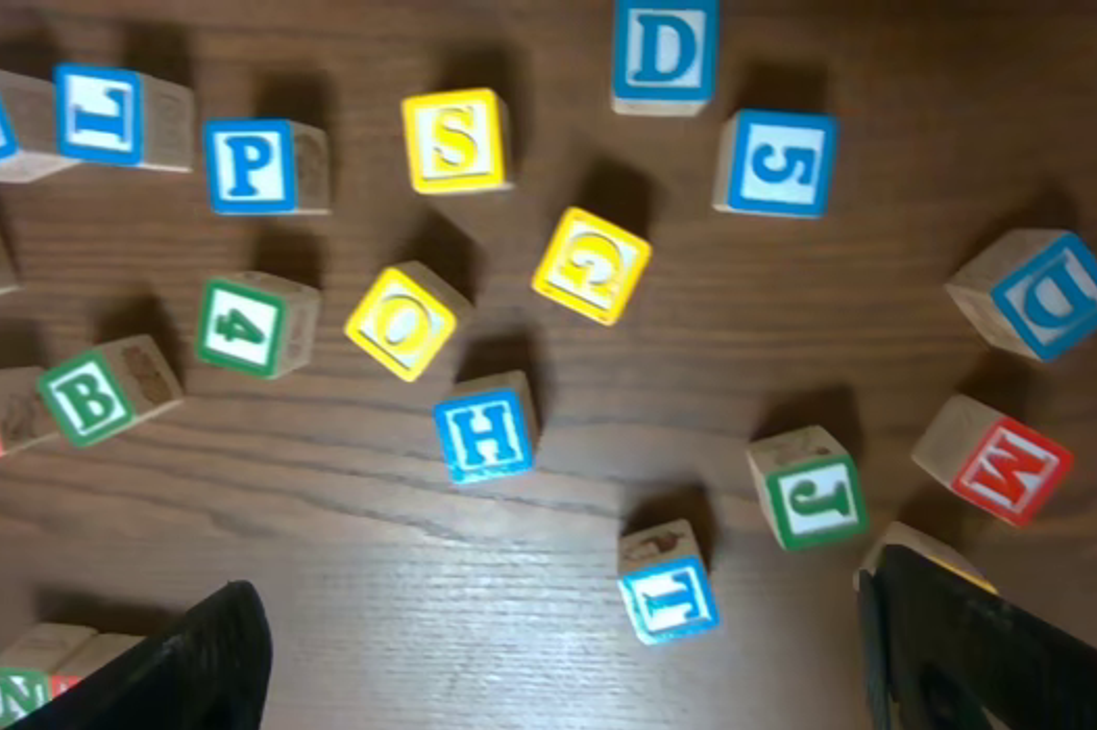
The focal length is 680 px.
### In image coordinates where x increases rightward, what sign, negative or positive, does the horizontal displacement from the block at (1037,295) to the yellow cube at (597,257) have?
negative

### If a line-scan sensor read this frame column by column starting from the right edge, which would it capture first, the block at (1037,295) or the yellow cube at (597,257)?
the block

